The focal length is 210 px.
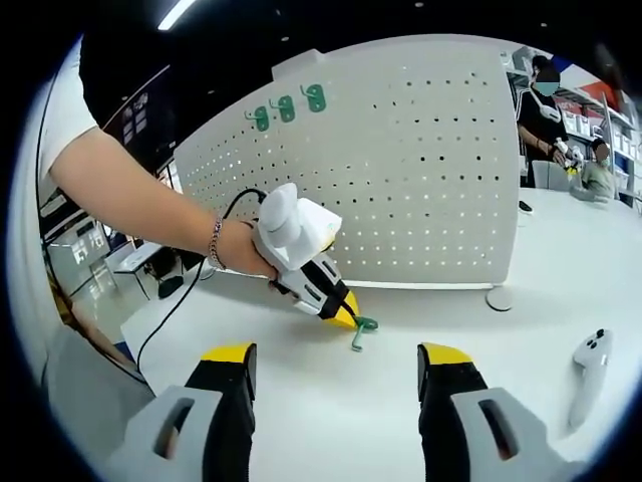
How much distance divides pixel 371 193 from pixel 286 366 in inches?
10.36

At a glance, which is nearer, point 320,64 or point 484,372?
point 484,372

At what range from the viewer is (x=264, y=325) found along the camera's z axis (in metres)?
0.322

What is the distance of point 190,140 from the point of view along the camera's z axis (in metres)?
0.374

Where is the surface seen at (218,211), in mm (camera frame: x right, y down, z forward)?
(-265, -82, 435)

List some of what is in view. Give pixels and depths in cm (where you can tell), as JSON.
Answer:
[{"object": "green hook", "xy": [359, 332], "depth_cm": 26.8}, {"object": "pegboard", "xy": [401, 171], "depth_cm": 25.9}, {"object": "controller", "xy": [586, 377]}]

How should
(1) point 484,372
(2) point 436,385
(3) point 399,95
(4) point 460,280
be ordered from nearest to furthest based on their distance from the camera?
(2) point 436,385 < (1) point 484,372 < (3) point 399,95 < (4) point 460,280

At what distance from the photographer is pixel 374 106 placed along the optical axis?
23.0cm

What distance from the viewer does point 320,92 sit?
243mm

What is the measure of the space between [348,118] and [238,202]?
0.272 meters

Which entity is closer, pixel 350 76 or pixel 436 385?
pixel 436 385

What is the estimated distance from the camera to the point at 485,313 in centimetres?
23.8

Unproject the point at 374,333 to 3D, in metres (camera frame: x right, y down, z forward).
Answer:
(0.057, 0.119, 0.268)

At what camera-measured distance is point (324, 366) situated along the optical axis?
0.235 m

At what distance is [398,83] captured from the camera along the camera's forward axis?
20.2 centimetres

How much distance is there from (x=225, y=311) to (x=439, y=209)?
419mm

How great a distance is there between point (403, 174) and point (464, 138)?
0.329ft

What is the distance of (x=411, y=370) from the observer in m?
0.202
